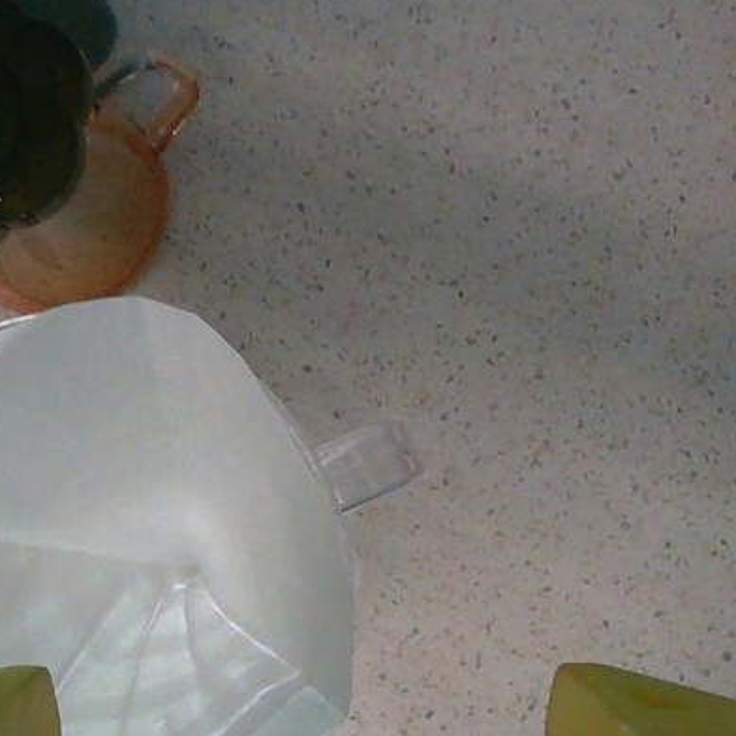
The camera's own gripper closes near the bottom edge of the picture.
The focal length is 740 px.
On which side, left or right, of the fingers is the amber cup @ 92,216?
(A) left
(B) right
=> A
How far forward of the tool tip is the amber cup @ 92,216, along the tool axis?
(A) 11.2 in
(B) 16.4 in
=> A
